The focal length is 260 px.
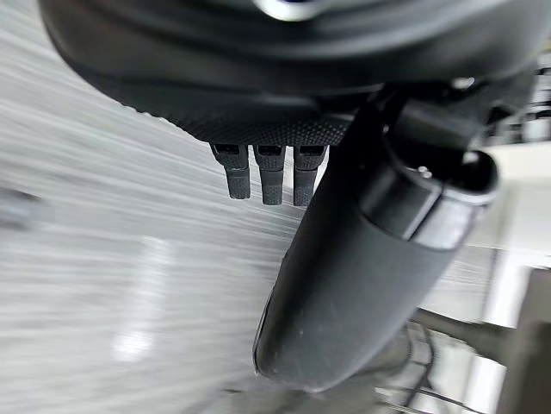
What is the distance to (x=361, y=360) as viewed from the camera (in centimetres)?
6.3

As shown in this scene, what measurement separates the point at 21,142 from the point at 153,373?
1.855 ft

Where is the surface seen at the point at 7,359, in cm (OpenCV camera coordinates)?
(-51.1, 25.7, 45.0)

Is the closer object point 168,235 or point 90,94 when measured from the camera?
point 90,94

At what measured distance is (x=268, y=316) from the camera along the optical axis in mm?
71

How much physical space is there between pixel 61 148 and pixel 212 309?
0.503m

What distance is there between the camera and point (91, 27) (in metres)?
0.040

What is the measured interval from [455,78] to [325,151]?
61 mm

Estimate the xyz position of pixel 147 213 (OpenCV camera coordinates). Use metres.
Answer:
(-0.318, -0.011, 0.585)

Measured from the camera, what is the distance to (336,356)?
2.47 inches

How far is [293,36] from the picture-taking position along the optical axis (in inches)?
1.53

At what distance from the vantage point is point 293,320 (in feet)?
0.202

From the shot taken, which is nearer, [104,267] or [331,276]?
[331,276]

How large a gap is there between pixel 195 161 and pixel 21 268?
38.7cm

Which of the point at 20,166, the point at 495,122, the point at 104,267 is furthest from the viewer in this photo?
the point at 104,267

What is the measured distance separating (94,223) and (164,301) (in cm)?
24.1

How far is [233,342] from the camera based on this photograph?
2.583 feet

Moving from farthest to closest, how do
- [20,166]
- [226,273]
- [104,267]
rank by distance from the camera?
[226,273]
[104,267]
[20,166]

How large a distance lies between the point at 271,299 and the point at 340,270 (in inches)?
1.07

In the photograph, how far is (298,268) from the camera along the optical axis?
0.194 feet

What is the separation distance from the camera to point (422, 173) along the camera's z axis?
0.142 ft

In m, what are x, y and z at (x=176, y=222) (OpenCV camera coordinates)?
(-0.271, 0.009, 0.631)

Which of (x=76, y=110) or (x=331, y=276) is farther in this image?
(x=76, y=110)
